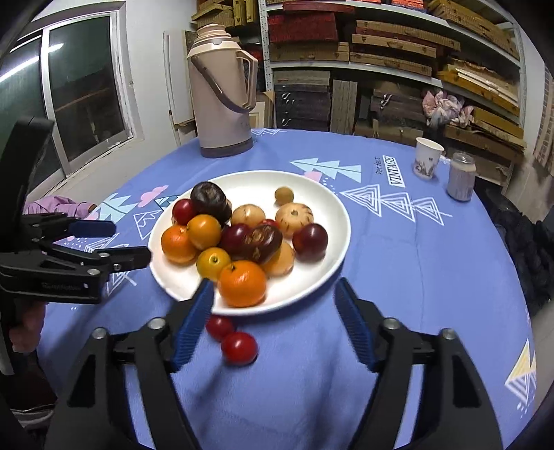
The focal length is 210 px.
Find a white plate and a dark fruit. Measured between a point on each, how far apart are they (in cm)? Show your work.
White plate: at (255, 186), depth ≈ 35.3 cm
Dark fruit: at (310, 241), depth ≈ 21.7 cm
Offset across the image ≈ 10.8 cm
Depth offset = 35.3 - 21.7 = 13.6 cm
Straight-line distance = √(offset across the image² + depth offset²) = √(10.8² + 13.6²) = 17.4 cm
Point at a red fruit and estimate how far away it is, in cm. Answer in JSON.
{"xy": [183, 211], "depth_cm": 23.1}
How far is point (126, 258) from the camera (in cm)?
12.7
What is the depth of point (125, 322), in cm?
18.5
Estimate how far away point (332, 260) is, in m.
0.210
